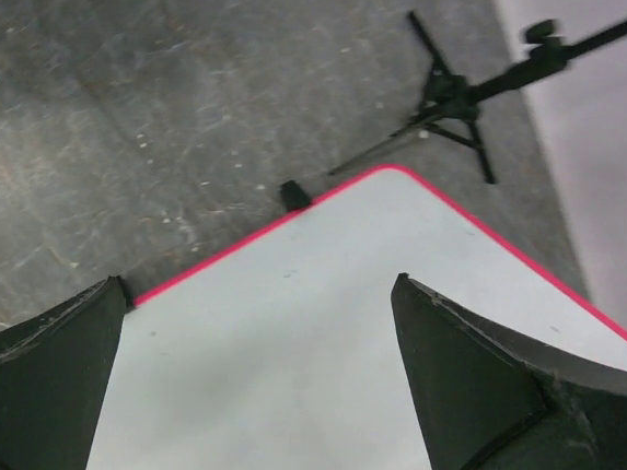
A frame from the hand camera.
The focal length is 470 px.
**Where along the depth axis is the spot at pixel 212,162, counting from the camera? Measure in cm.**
Approx. 37.6 cm

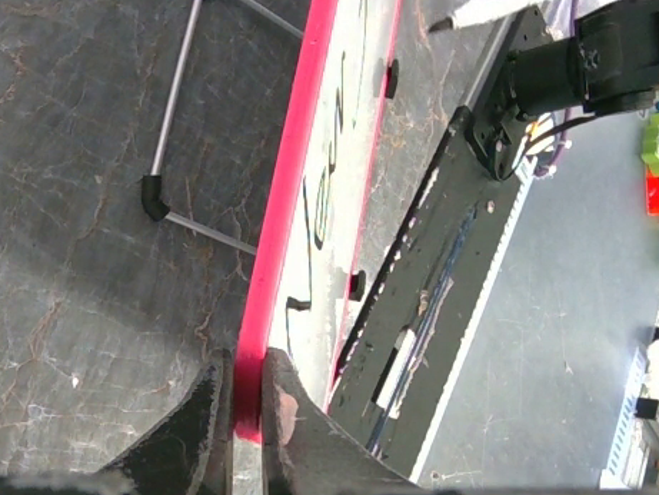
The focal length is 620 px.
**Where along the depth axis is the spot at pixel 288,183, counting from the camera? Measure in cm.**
Approx. 14.3 cm

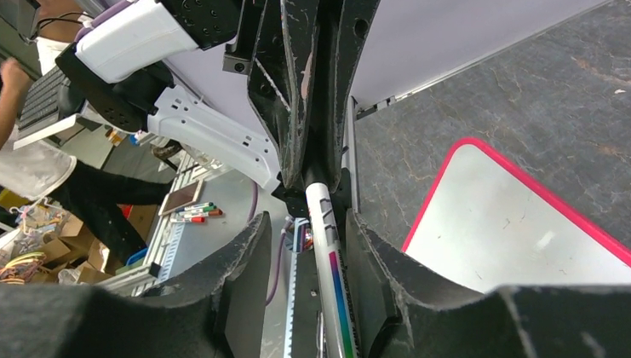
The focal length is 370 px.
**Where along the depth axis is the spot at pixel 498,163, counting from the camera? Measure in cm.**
Approx. 27.6 cm

